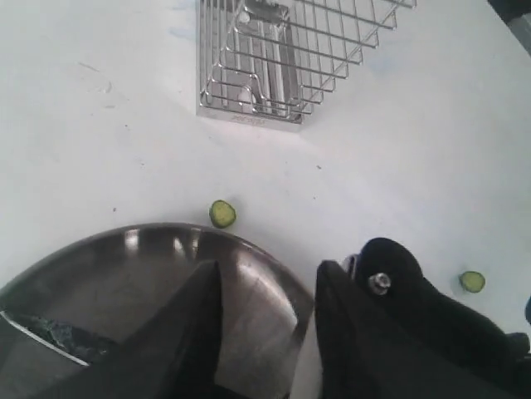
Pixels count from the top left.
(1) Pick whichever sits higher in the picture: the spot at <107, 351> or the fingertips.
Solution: The fingertips are higher in the picture.
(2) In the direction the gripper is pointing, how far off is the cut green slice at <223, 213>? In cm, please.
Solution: Approx. 18.5 centimetres.
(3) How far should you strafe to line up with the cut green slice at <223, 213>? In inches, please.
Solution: Approximately 1.3 inches left.
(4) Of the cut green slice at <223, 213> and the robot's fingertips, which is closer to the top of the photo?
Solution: The cut green slice at <223, 213> is closer to the top edge than the robot's fingertips.
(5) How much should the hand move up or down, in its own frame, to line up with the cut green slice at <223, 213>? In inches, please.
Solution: You'd move 2.4 inches down.
